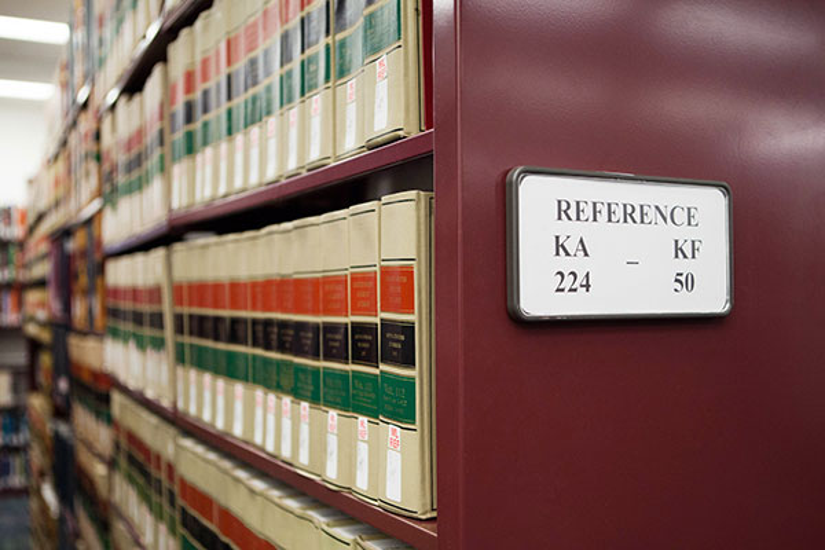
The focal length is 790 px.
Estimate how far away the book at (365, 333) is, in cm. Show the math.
Edge pixels: (365, 204), (363, 497)
Real size ≈ 35.0 cm
Size in the image = √((365 - 363)² + (497 - 204)²) = 293 px
Distance = focal length × real size / size in the image = 790 × 35.0 / 293 = 94.4 cm
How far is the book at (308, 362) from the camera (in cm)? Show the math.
Edge pixels: (306, 218), (306, 470)
Real size ≈ 35.4 cm
Size in the image = 470 - 218 = 252 px
Distance = focal length × real size / size in the image = 790 × 35.4 / 252 = 111.0 cm
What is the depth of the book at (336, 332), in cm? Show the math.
Edge pixels: (334, 211), (336, 486)
Real size ≈ 35.5 cm
Size in the image = √((336 - 334)² + (486 - 211)²) = 275 px
Distance = focal length × real size / size in the image = 790 × 35.5 / 275 = 102.0 cm
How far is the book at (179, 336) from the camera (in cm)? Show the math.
Edge pixels: (178, 242), (184, 411)
Real size ≈ 36.4 cm
Size in the image = √((184 - 178)² + (411 - 242)²) = 169 px
Distance = focal length × real size / size in the image = 790 × 36.4 / 169 = 170.2 cm
